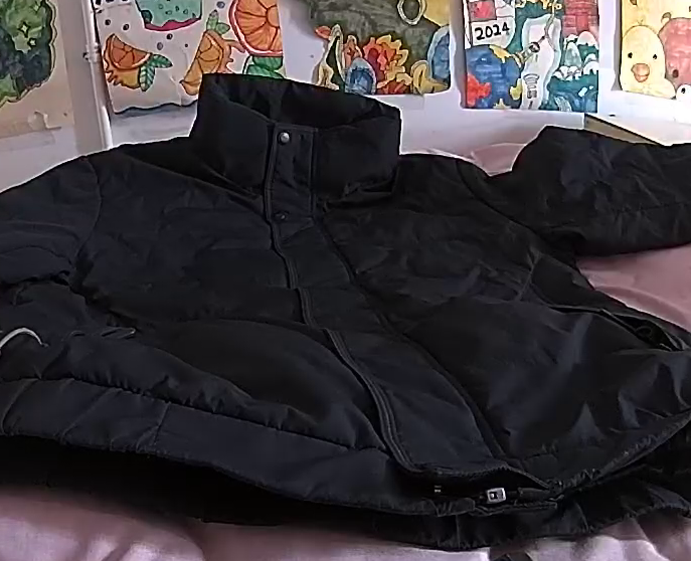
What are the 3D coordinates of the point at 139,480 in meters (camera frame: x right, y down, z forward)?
(-0.079, 0.077, 0.221)

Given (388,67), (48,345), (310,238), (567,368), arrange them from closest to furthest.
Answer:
1. (48,345)
2. (567,368)
3. (310,238)
4. (388,67)

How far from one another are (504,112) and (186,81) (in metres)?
0.491

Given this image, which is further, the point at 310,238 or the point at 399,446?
the point at 310,238

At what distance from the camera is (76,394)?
203 millimetres

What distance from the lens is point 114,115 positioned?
830 mm

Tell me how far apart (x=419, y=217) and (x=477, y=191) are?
8.9 cm

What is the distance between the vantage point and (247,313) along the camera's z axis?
474 millimetres

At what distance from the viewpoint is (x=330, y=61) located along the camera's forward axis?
87.4 centimetres

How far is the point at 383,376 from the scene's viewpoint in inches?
12.34

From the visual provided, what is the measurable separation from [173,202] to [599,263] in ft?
1.469

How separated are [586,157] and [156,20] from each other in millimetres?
587

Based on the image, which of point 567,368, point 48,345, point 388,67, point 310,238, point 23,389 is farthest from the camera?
point 388,67

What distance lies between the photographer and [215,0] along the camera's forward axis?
2.630 feet

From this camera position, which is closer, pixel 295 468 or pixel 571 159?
pixel 295 468

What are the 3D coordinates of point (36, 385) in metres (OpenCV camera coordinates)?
(-0.112, 0.037, 0.203)

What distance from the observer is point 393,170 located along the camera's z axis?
732mm

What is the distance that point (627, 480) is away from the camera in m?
0.263

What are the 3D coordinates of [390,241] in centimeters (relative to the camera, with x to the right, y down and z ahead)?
(4.6, -3.9, 62.2)

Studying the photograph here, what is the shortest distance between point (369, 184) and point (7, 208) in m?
0.403

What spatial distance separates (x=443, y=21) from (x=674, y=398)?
747 millimetres

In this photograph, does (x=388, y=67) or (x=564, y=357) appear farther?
(x=388, y=67)

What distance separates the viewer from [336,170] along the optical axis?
0.711 metres
